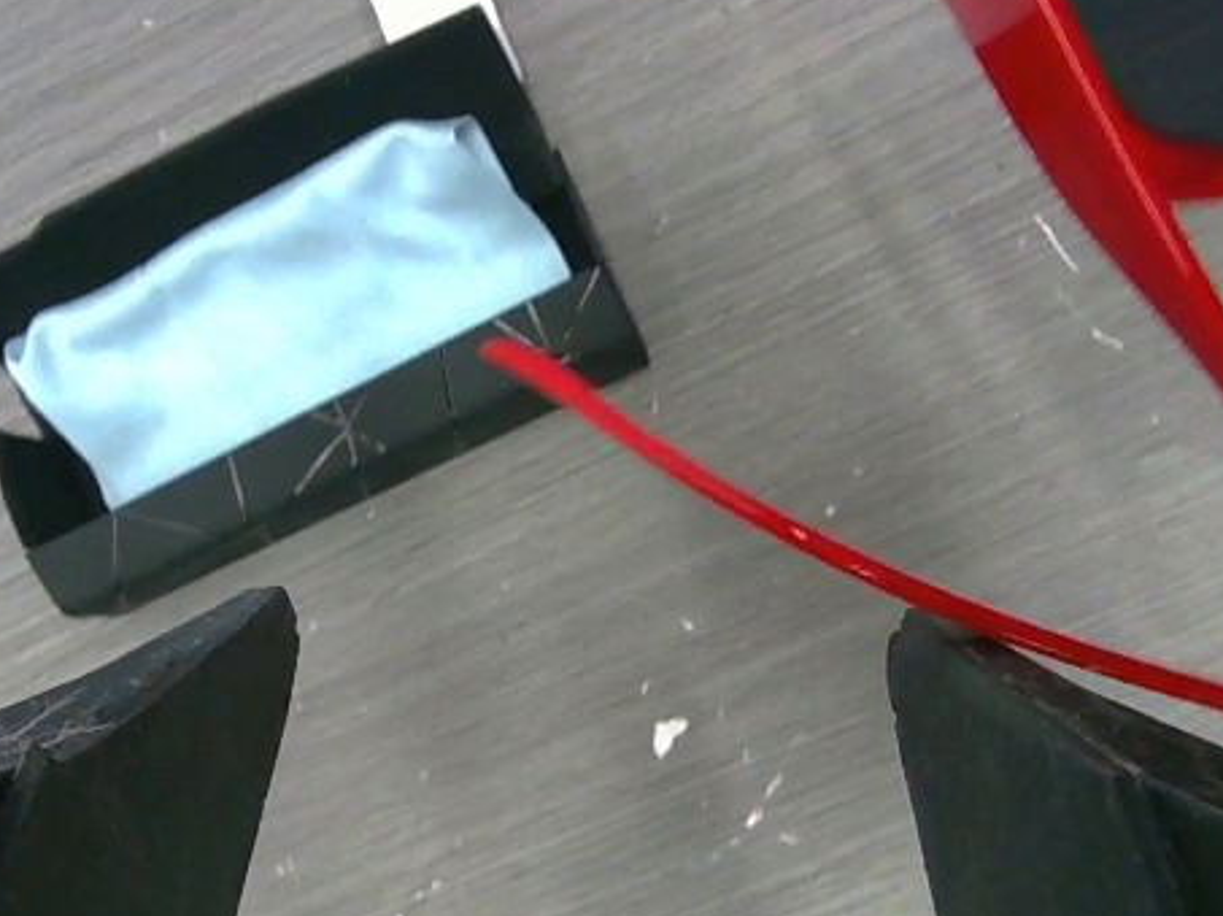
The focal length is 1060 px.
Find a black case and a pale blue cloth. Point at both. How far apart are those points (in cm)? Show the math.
Black case: pixel (446, 403), depth ~ 24.7 cm
Pale blue cloth: pixel (392, 249), depth ~ 26.7 cm
Difference across the image ~ 4.4 cm
Depth difference = 26.7 - 24.7 = 2.0 cm
Straight-line distance = sqrt(difference across the image**2 + depth difference**2) = sqrt(4.4**2 + 2.0**2) = 4.8 cm
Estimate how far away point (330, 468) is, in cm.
25.2
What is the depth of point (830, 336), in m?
0.26
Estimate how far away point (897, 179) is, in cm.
26.4
